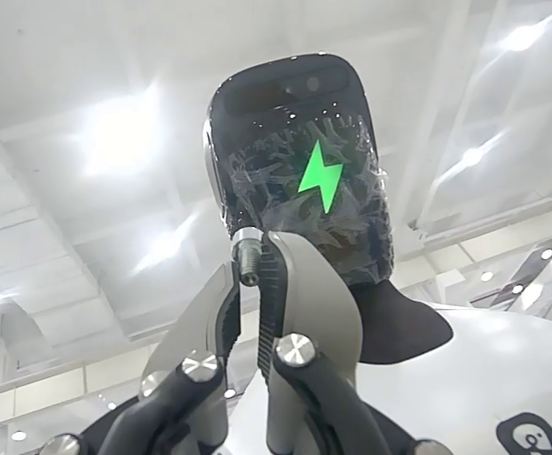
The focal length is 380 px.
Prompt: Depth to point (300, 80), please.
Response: 13.5 in

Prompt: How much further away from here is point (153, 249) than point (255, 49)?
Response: 33.2 in

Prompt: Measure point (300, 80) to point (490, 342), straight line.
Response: 9.9 in

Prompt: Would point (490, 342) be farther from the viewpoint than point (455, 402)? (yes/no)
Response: yes

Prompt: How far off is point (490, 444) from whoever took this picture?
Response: 7.8 in

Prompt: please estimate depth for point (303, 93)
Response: 13.4 in

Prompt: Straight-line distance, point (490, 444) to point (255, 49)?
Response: 134.4 in

